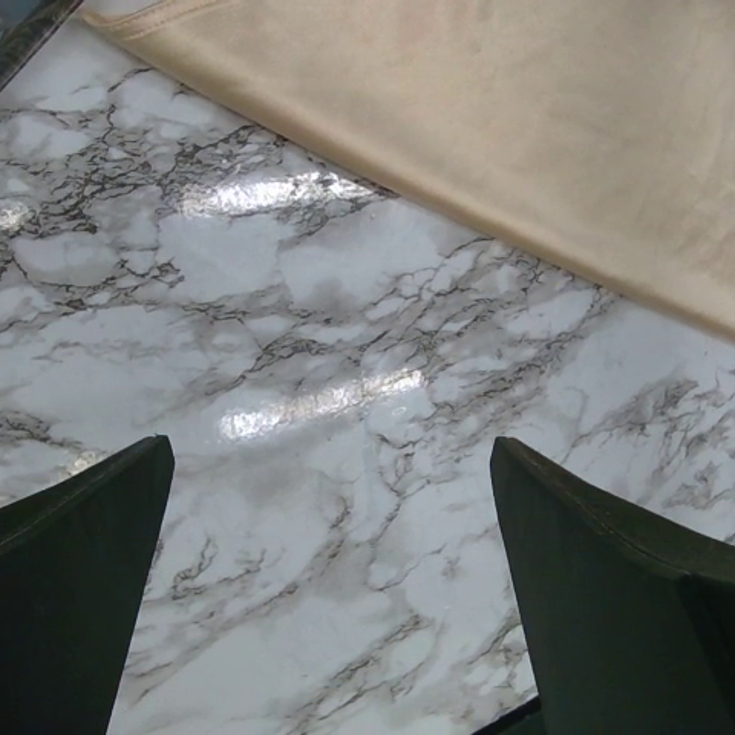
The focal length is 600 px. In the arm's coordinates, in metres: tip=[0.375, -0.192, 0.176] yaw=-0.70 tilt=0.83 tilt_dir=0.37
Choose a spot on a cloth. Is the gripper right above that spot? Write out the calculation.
Cloth: at (623, 138)
Where the gripper would land: (189, 366)
Gap right in the picture ≈ 0.283 m
Gap up in the picture ≈ 0.128 m
Picture right, in the arm's axes = (cos(yaw), sin(yaw)) = (cos(-0.70), sin(-0.70)) = (0.765, -0.644)
Picture up, in the arm's axes = (-sin(yaw), cos(yaw)) = (0.644, 0.765)
Move = gap right · picture right + gap up · picture up = 0.283 · (0.765, -0.644) + 0.128 · (0.644, 0.765) = (0.299, -0.084) m
Goal = tip + move = (0.375, -0.192) + (0.299, -0.084) = (0.674, -0.276) m
Length of the move = √(0.299² + (-0.084)²) = 0.311 m
Lined up (within 0.02 m)? 0.311 ≥ 0.02, so no
